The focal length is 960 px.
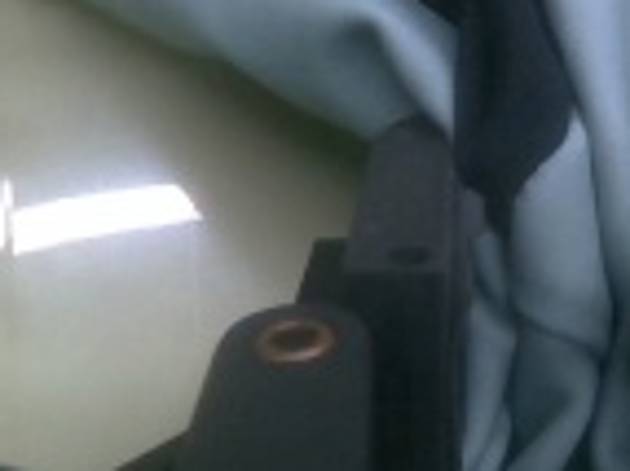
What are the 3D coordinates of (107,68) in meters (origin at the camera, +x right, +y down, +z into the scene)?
(-0.037, -0.031, 0.182)

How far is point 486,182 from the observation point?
9.4 centimetres

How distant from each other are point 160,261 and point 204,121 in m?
0.027

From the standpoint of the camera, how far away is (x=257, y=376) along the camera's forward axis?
6.9 cm

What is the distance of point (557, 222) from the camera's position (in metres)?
0.091

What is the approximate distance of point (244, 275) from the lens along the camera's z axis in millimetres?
181

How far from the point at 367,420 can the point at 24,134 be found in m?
0.130

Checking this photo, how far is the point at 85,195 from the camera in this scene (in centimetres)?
17.9

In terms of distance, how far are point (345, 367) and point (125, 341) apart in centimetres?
11.3

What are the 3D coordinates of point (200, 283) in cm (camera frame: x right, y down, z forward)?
(-2.0, 0.8, 18.0)

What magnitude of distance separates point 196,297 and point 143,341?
1.2 centimetres

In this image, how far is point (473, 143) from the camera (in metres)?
0.095

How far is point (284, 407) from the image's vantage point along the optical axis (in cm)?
6.6

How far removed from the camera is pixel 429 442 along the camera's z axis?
0.080m

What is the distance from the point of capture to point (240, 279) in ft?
0.593

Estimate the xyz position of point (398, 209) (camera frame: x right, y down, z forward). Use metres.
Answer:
(0.008, -0.002, 0.086)

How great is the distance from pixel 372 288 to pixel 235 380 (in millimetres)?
15
